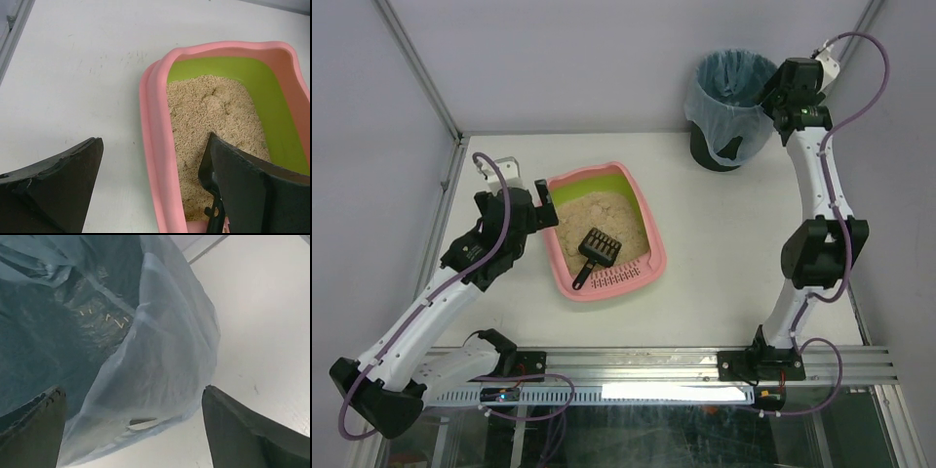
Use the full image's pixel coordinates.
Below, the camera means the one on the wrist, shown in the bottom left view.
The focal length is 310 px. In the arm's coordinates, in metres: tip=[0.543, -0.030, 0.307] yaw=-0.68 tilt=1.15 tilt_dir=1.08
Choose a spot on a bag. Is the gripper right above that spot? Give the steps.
Bag: pixel (34, 298)
Where the gripper would land: (178, 404)
Gap right in the picture ≈ -0.190 m
Gap up in the picture ≈ 0.136 m
Picture right, in the arm's axes = (cos(yaw), sin(yaw)) = (cos(-0.68), sin(-0.68)) = (0.778, -0.629)
Picture up, in the arm's axes = (-sin(yaw), cos(yaw)) = (0.629, 0.778)
Move = gap right * picture right + gap up * picture up = -0.190 * (0.778, -0.629) + 0.136 * (0.629, 0.778) = (-0.062, 0.225) m
New position = tip + move = (0.543, -0.030) + (-0.062, 0.225) = (0.481, 0.195) m
Length of the move = sqrt((-0.062)^2 + 0.225^2) = 0.233 m
Lined up (within 0.02 m)? 0.233 >= 0.02, so no
